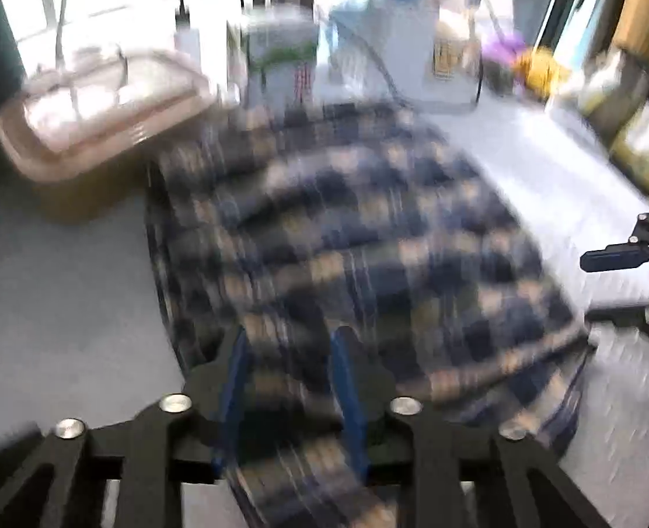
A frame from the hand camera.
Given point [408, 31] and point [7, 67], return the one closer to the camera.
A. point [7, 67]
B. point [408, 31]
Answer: A. point [7, 67]
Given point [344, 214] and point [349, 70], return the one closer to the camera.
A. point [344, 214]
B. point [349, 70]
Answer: A. point [344, 214]
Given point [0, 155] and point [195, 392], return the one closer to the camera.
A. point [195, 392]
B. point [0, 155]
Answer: A. point [195, 392]
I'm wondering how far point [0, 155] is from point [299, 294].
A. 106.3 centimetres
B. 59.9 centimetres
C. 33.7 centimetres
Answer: C. 33.7 centimetres
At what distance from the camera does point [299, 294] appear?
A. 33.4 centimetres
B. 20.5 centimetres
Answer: B. 20.5 centimetres
